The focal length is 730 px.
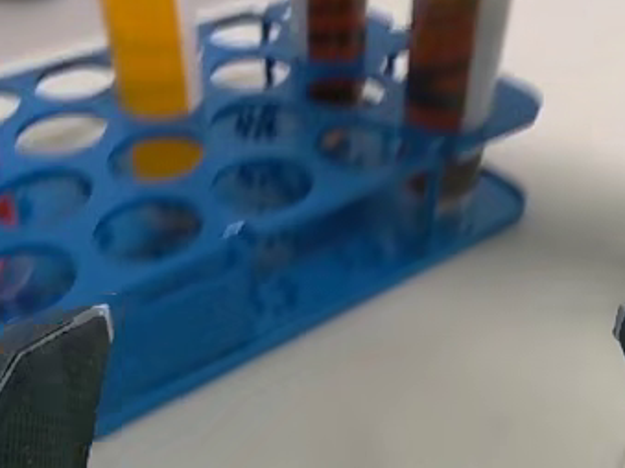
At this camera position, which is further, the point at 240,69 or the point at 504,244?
the point at 240,69

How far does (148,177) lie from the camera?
223 millimetres

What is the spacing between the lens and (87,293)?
16.9 centimetres

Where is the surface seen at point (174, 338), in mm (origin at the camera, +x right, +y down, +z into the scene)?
(-36, 28, 191)

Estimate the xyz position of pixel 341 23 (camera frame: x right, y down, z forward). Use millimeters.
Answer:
(10, -75, 263)

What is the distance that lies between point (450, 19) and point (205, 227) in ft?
0.299

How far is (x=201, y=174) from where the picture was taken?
21.0cm

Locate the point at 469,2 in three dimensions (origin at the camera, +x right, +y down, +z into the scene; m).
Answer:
(0.043, -0.064, 0.204)

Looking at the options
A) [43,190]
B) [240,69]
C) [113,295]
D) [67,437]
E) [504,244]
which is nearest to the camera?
[67,437]

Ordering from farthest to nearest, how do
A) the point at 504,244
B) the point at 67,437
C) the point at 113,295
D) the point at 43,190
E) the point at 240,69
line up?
the point at 240,69, the point at 504,244, the point at 43,190, the point at 113,295, the point at 67,437

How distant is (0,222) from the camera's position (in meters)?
0.195

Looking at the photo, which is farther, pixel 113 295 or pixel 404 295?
pixel 404 295

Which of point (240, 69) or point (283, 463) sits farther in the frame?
point (240, 69)

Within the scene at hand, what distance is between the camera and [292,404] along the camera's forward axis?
19.6cm

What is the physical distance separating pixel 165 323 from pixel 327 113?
0.093 meters

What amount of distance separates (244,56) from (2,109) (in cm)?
11.5

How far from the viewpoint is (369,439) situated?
18.6cm

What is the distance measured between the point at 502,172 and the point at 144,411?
16.8 centimetres

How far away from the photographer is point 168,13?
222mm

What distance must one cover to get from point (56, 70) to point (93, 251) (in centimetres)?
11.5

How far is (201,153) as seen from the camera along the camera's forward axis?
0.721 feet

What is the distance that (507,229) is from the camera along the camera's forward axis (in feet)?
0.852
